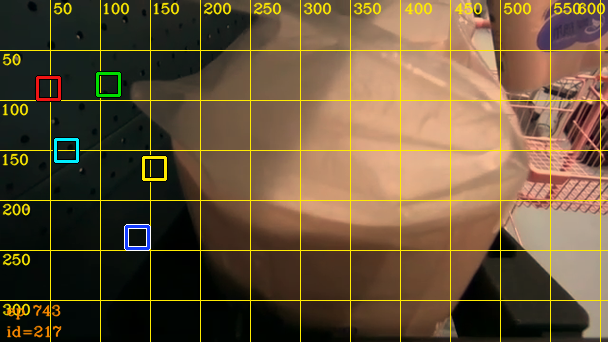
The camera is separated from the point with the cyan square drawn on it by 262 millimetres.
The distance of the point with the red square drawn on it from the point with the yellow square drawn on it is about 125 millimetres.
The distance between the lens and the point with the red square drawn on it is 243 millimetres.
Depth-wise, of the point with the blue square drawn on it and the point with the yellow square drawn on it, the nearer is the point with the blue square drawn on it.
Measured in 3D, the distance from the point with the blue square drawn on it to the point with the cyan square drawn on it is 96 millimetres.
